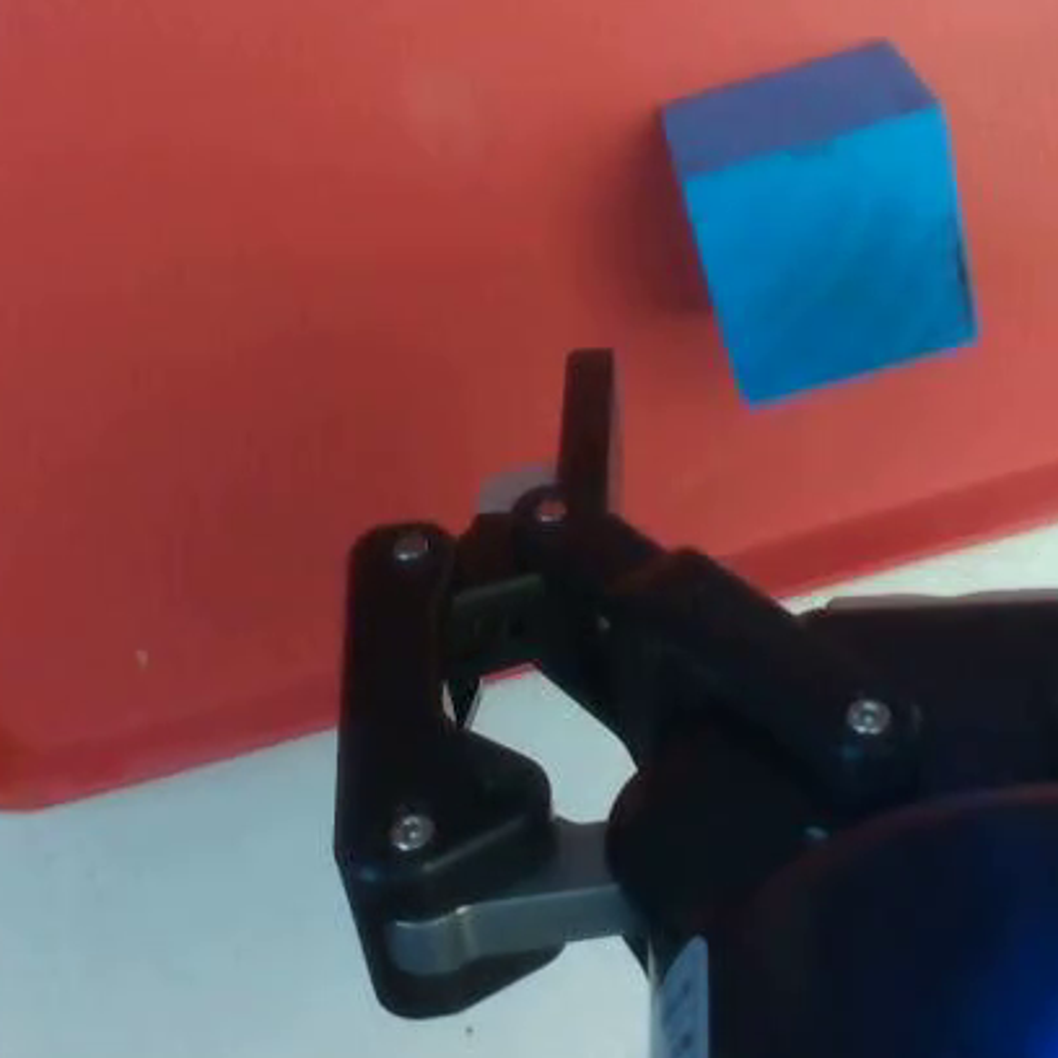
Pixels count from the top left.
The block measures 2 in across.
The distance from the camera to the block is 12 in.
